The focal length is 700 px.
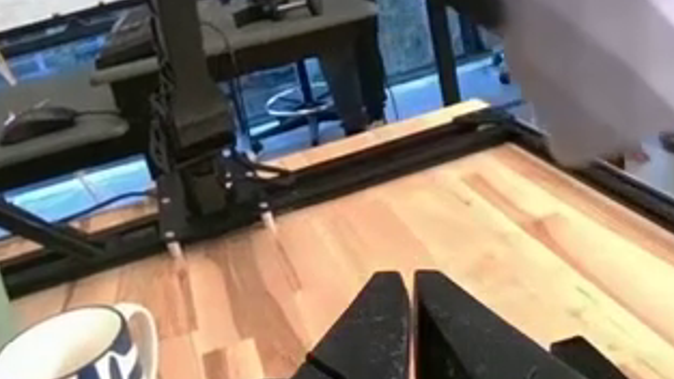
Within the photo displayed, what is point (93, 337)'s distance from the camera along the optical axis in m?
0.460

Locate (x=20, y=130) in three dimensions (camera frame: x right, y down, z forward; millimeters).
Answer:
(-503, -95, 1115)

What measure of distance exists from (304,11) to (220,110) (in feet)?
1.577

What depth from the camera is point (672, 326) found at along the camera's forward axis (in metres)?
0.491

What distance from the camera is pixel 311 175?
0.866 meters

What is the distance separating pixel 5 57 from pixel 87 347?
3124 mm

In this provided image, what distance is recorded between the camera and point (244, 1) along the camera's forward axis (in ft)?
4.308

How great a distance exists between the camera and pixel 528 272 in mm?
591

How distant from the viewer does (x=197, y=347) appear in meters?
0.598

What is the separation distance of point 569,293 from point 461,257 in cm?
11.1

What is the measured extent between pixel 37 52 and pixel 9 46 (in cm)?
12.2

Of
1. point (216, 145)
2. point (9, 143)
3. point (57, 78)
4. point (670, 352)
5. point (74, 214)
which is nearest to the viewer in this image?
point (670, 352)

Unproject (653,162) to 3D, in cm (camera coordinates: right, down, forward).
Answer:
(120.5, -10.3, 263.8)

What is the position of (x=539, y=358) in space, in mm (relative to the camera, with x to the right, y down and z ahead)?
(22, 18, 75)

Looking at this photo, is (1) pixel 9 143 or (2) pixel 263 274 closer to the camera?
(2) pixel 263 274

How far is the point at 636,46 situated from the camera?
0.839 feet

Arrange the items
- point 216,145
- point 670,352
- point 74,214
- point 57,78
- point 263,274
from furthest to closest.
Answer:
point 57,78 → point 74,214 → point 216,145 → point 263,274 → point 670,352

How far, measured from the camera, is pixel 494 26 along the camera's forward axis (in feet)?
0.920

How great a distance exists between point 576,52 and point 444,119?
700mm

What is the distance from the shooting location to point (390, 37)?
368.1 cm

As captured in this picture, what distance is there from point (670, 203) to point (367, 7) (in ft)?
2.130

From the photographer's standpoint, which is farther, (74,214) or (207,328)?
(74,214)

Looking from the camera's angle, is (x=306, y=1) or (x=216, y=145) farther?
(x=306, y=1)
